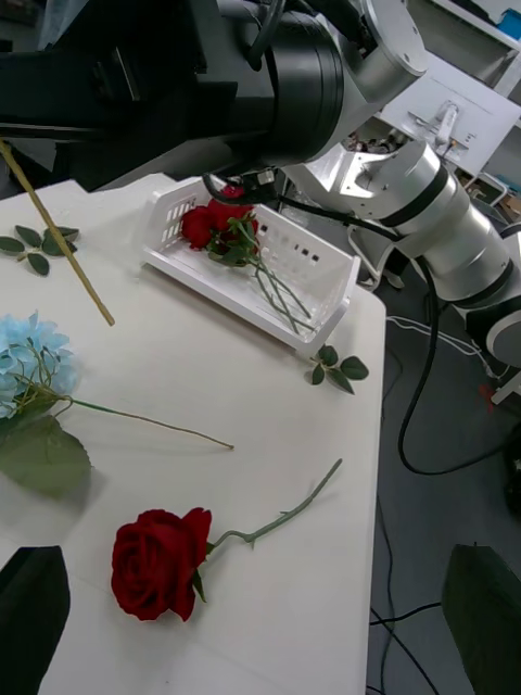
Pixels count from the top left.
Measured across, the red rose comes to 71 millimetres.
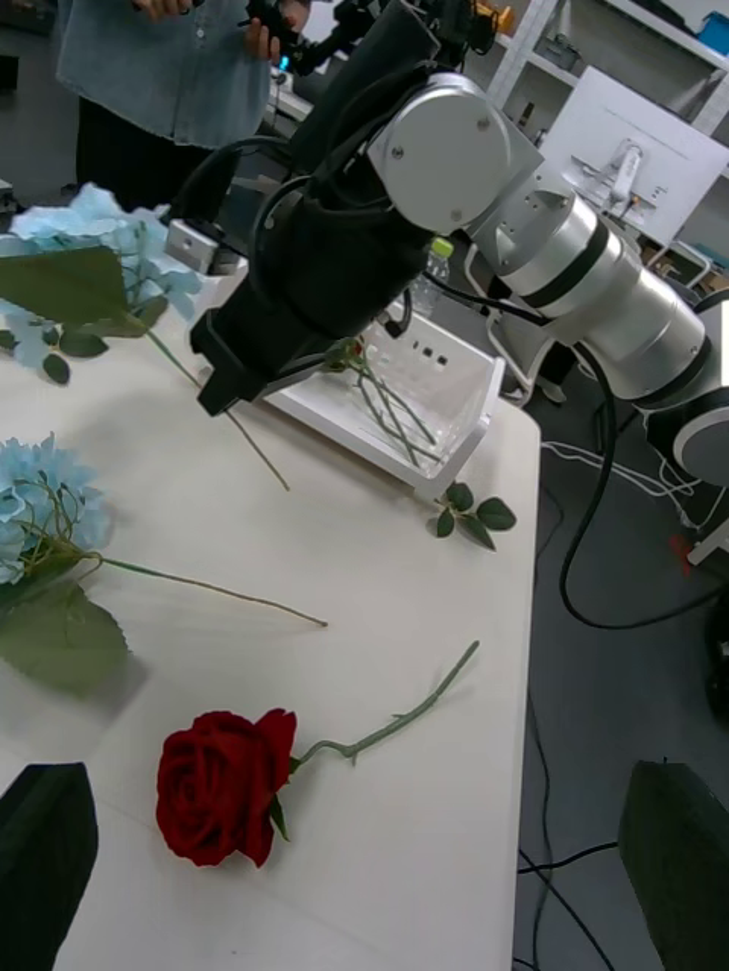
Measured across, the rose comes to 73 millimetres.
